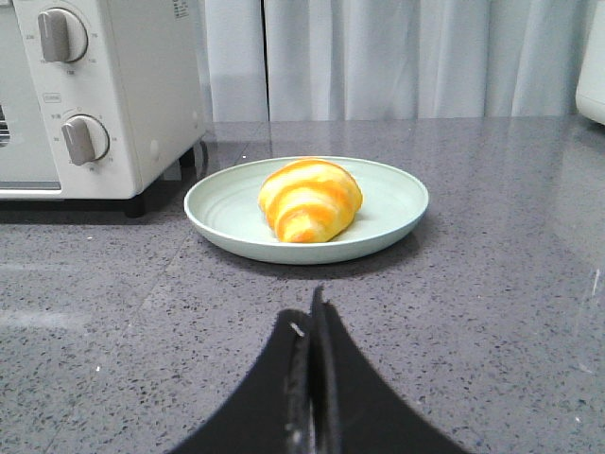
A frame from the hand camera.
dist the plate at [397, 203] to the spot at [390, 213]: 0.7 in
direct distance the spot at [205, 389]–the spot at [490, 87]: 26.0 in
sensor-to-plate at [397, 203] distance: 15.9 in
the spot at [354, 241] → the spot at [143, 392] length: 5.9 in
